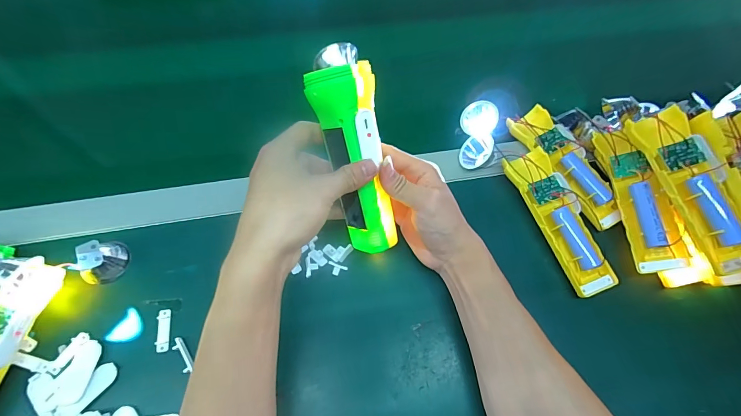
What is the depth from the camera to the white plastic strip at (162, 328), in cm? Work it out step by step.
Edge pixels: (164, 309), (161, 352)
Physical size across the line of sight ≈ 4.0 cm
Size in pixels = sqrt((164 - 161)^2 + (352 - 309)^2) = 43 px
Focal length ≈ 360 px
Depth = focal length * physical size / size in pixels = 360 * 4.0 / 43 = 33.5 cm
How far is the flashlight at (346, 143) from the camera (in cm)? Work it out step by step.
Edge pixels: (334, 43), (363, 252)
Physical size across the line of sight ≈ 18.4 cm
Size in pixels = sqrt((363 - 334)^2 + (252 - 43)^2) = 211 px
Depth = focal length * physical size / size in pixels = 360 * 18.4 / 211 = 31.4 cm
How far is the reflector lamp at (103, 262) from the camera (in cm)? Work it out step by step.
Edge pixels: (70, 264), (128, 263)
Physical size across the line of sight ≈ 5.5 cm
Size in pixels = sqrt((128 - 70)^2 + (264 - 263)^2) = 58 px
Depth = focal length * physical size / size in pixels = 360 * 5.5 / 58 = 34.1 cm
